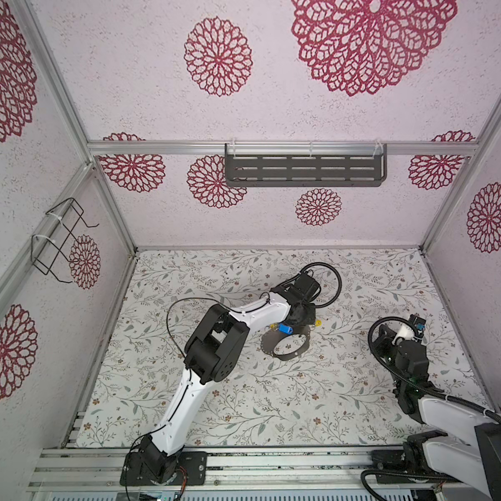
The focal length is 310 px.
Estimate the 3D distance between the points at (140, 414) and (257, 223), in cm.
74.7
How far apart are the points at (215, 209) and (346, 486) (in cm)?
93.1
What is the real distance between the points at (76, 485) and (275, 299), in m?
0.663
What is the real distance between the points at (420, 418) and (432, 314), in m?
0.497
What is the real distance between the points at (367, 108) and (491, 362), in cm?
83.7
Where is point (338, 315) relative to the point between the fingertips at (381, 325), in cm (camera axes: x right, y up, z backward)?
-8.8, 1.0, -14.7
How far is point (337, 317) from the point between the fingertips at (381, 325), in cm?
17.2
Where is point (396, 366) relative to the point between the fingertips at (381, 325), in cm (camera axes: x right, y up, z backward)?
-3.3, -6.7, 18.1
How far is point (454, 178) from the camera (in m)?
1.048
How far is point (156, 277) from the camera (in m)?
1.147
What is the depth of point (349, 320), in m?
1.033
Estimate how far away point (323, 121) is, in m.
0.909
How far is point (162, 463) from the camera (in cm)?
63.6
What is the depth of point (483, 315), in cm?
97.1
